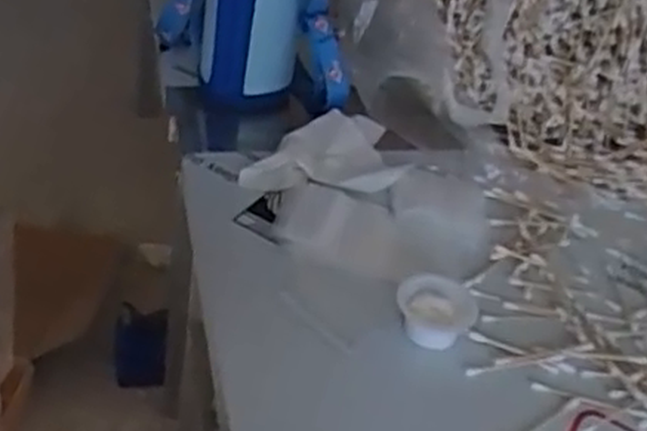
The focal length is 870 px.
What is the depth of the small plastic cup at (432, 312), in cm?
61.8
